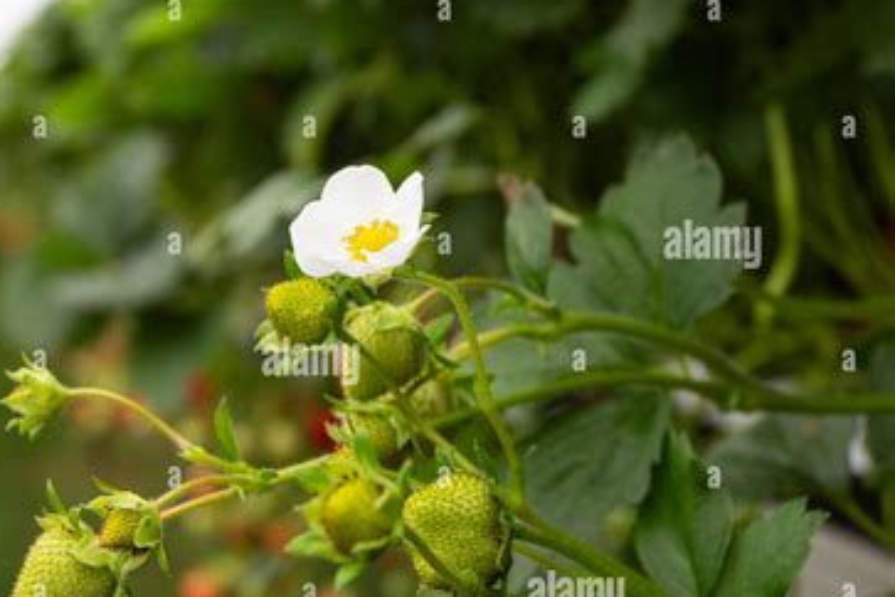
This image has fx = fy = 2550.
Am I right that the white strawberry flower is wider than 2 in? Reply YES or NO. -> NO
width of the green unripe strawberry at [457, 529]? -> Approximately 0.8 in.
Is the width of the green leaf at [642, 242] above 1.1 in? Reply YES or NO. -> YES
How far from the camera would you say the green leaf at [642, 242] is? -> 23.8 in.
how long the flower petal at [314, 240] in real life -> close to 0.6 in
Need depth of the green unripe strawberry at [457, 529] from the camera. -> About 18.7 in from the camera.
